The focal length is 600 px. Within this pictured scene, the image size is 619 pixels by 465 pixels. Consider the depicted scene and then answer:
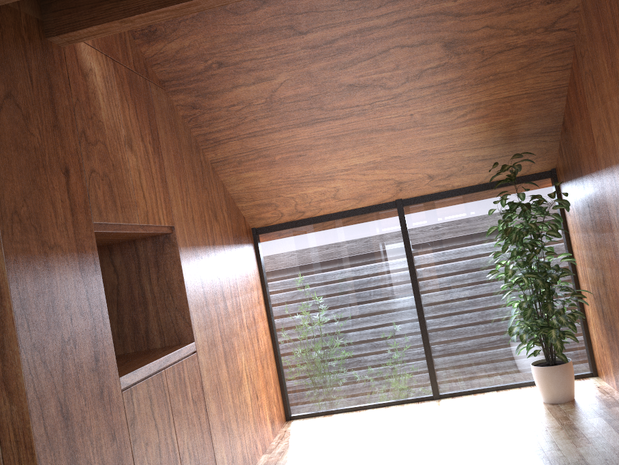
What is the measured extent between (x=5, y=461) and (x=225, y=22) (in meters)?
2.30

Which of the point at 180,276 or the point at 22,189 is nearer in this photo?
the point at 22,189

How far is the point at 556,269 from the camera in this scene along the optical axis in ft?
12.9

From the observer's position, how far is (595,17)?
307 cm

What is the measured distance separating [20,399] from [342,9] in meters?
2.39

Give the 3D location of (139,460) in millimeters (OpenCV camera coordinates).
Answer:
(-697, 936, 2499)

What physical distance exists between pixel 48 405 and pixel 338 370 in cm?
303

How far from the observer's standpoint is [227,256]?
13.5 ft

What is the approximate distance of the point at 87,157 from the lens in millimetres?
2541

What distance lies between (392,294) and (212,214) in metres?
1.60

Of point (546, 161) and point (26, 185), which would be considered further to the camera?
point (546, 161)

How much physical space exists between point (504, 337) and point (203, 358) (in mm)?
2392

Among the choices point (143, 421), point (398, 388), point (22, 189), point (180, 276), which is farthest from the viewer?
point (398, 388)

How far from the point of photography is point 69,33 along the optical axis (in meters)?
2.38

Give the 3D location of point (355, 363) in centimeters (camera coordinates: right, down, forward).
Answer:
(36, 103, 476)

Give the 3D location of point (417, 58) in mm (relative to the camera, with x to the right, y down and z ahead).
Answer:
(631, -1009, 3500)

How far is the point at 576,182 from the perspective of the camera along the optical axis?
400 cm

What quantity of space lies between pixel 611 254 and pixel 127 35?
3015 millimetres

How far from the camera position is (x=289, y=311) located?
15.9 ft

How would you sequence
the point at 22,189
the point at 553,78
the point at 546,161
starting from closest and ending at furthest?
1. the point at 22,189
2. the point at 553,78
3. the point at 546,161

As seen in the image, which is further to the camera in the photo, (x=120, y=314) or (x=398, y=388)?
(x=398, y=388)

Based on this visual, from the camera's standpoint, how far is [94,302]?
238cm

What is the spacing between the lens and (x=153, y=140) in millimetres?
3257
